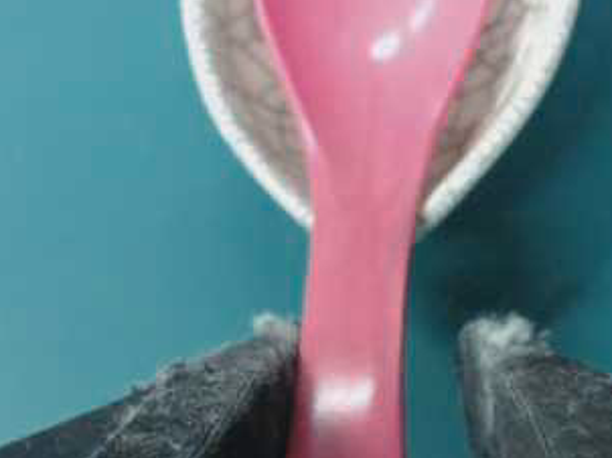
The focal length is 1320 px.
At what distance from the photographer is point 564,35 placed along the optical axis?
0.606 ft

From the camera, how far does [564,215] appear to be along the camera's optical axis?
0.20m

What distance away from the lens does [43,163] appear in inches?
9.07

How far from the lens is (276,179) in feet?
0.62

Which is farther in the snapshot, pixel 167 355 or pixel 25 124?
pixel 25 124

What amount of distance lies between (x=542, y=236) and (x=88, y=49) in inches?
3.64

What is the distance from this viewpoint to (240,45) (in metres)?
0.21

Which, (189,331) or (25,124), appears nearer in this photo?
(189,331)

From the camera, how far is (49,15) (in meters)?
0.25

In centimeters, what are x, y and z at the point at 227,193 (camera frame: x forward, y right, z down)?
(21.9, -1.3, -0.6)

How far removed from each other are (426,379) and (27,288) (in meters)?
0.07

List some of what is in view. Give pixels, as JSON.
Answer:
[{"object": "glossy pink-red plastic spoon", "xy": [359, 197]}]

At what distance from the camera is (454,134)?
19.3 centimetres

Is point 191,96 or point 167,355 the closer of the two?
point 167,355

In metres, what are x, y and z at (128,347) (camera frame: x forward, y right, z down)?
(0.206, -0.027, 0.018)

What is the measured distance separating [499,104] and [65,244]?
76 millimetres

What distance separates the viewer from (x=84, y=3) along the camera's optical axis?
9.83 inches

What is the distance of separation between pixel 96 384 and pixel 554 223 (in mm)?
74
